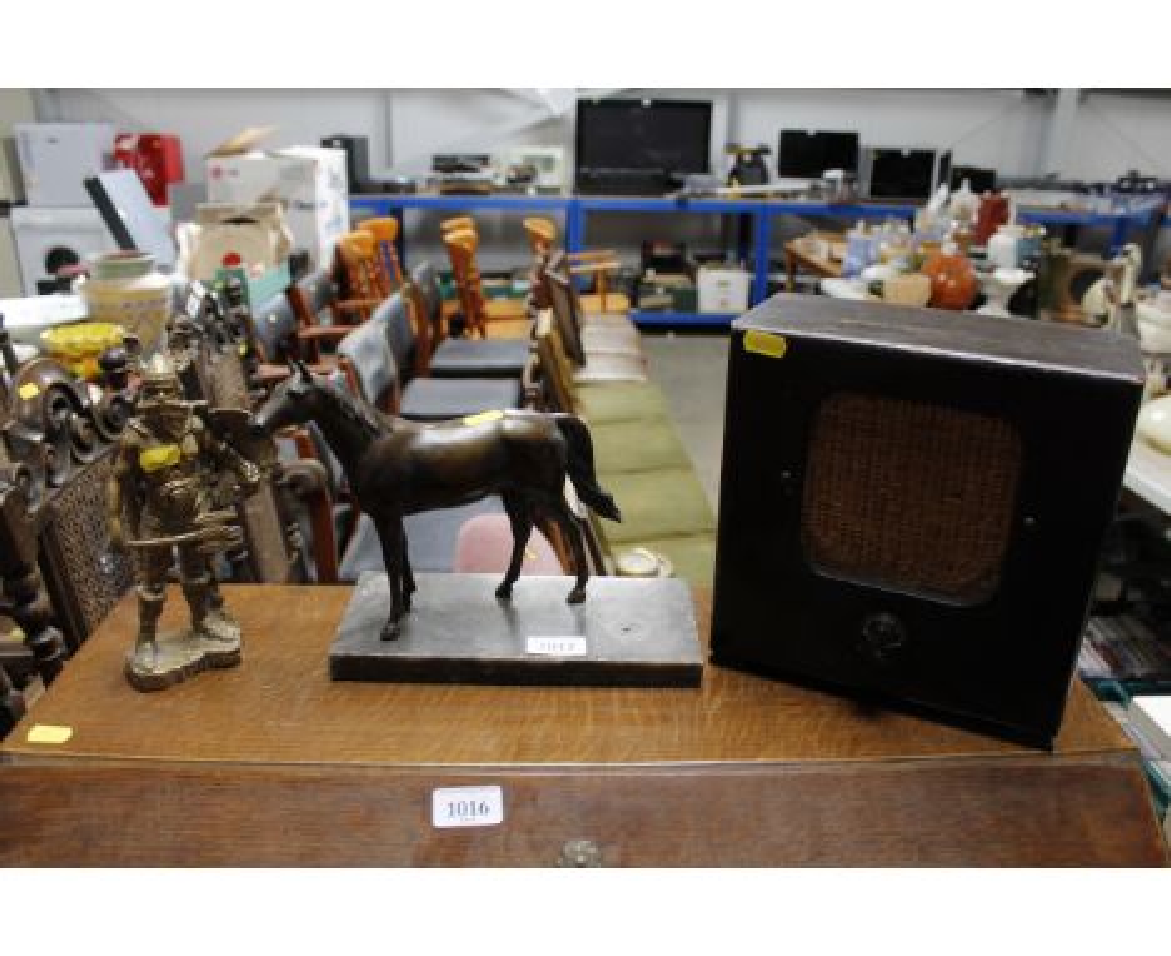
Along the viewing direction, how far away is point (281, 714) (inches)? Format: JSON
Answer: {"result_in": 38.7}
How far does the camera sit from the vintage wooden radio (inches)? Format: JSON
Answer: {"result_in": 37.5}
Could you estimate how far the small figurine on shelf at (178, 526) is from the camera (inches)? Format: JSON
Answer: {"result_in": 38.8}
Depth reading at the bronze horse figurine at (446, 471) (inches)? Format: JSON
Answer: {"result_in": 39.3}
